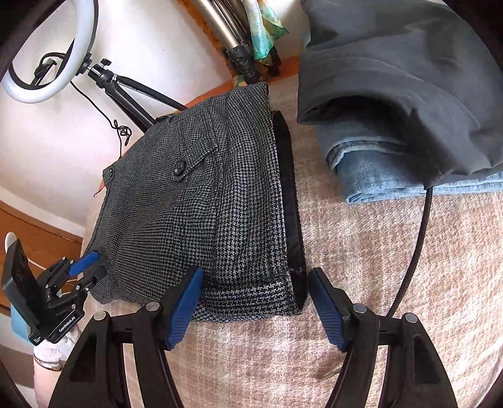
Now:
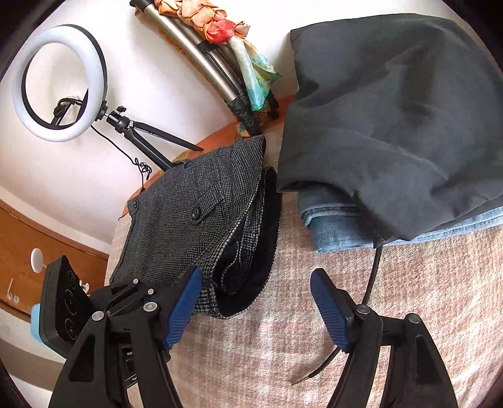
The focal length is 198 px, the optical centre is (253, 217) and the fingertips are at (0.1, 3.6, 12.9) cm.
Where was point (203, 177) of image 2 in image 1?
[191, 129]
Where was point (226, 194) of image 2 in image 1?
[220, 141]
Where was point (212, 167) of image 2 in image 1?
[204, 117]
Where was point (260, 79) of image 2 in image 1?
[266, 31]
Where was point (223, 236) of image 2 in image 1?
[214, 189]
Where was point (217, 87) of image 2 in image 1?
[219, 32]
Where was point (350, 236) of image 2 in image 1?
[393, 176]
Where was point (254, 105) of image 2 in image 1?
[258, 54]
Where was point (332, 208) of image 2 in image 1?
[369, 142]
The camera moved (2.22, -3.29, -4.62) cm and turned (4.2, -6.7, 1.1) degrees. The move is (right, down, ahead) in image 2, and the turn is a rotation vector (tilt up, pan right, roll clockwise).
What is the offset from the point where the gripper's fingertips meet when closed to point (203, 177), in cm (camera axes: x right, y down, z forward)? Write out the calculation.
Match in image 1: (191, 129)
Lens distortion: too large to triangulate
Depth by eye: about 25.4 cm
Right of the camera: about -6.7 cm
Down from the camera: about -5.3 cm
Offset = (right, down, depth) - fingertips = (-6.7, -5.3, 25.4) - (0.1, 3.6, 12.9) = (-6.8, -8.9, 12.5) cm
Between the fingers? no
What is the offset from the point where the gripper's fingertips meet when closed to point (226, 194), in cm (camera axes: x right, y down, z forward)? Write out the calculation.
Match in image 1: (220, 141)
Lens distortion: too large to triangulate
Depth by eye: about 21.9 cm
Right of the camera = (x - centre x) * depth / focal length = (226 - 253) * 21.9 / 198 = -3.0 cm
Down from the camera = (y - centre y) * depth / focal length = (194 - 217) * 21.9 / 198 = -2.5 cm
Offset = (right, down, depth) - fingertips = (-3.0, -2.5, 21.9) - (0.1, 3.6, 12.9) = (-3.1, -6.1, 9.0) cm
Between the fingers? no
